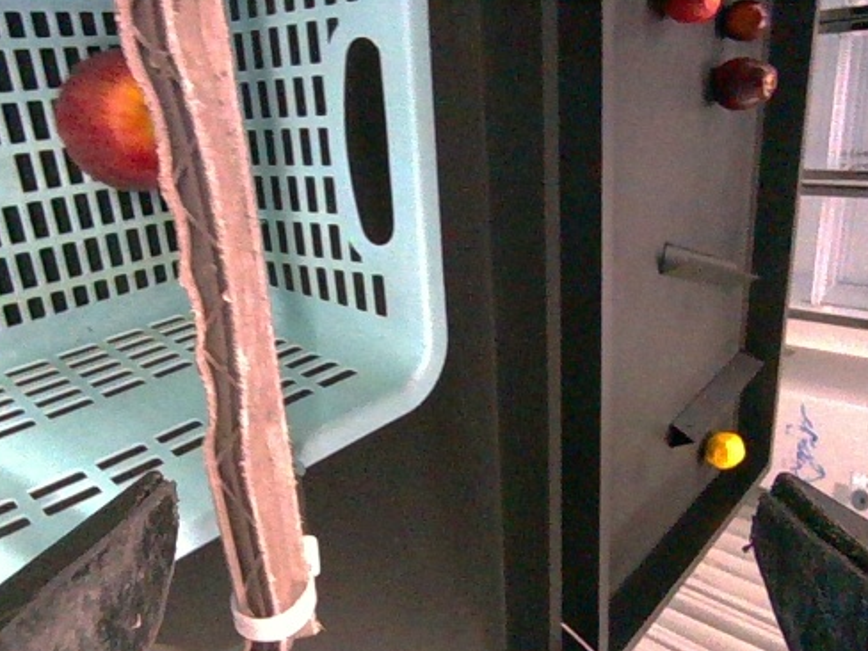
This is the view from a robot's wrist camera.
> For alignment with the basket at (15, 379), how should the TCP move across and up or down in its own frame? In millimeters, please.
left by 221 mm / down by 143 mm
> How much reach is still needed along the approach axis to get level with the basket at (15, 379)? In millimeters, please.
251 mm
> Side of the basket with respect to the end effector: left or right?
left
